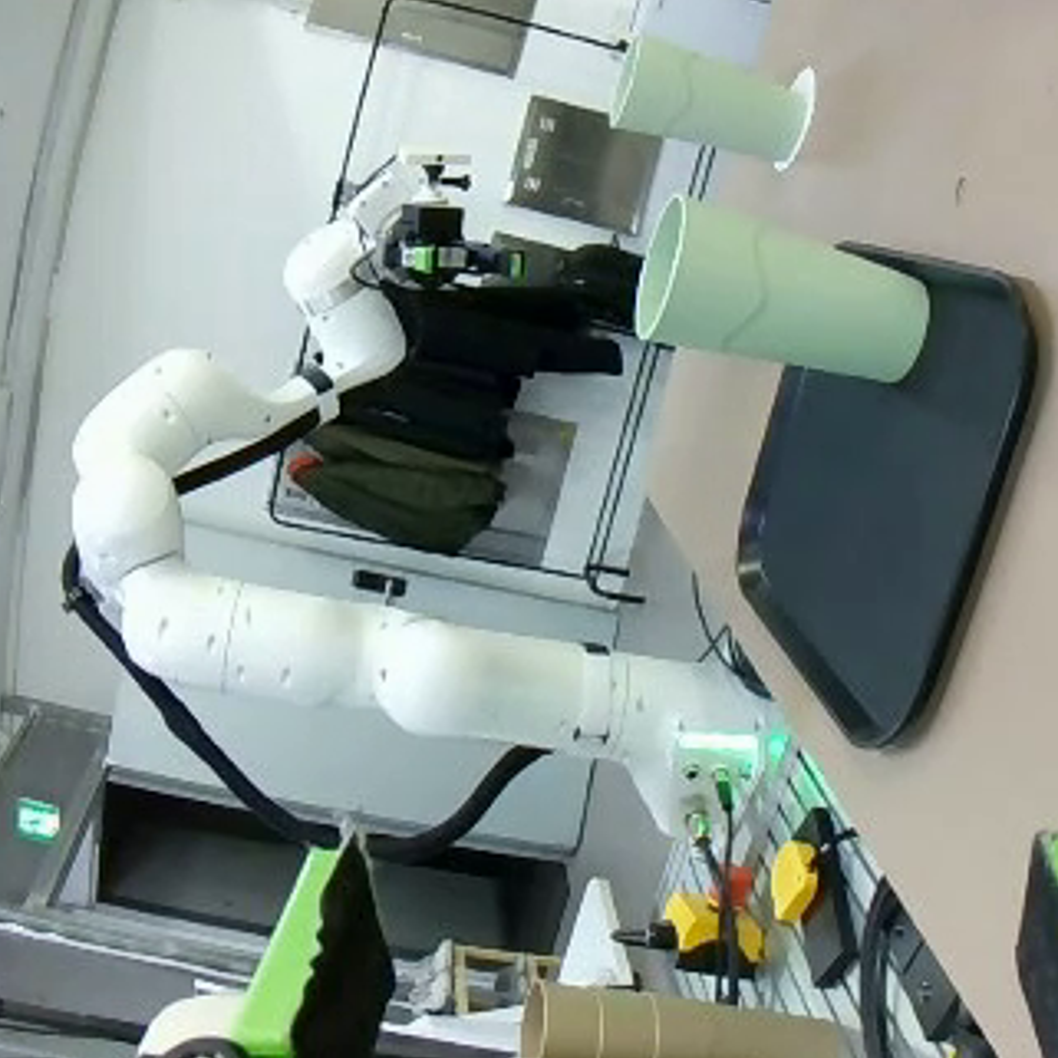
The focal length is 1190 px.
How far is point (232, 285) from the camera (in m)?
4.208
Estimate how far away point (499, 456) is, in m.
4.407
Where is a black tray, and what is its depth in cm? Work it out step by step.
Location: (875, 499)
Edges: (811, 686), (948, 266)
Size in pixels = √((948 − 811)² + (686 − 266)²) = 442 px
Physical size ≈ 26.4 cm
Depth = focal length × physical size ÷ size in pixels = 1190 × 26.4 ÷ 442 = 71.1 cm
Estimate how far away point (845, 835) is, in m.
0.974
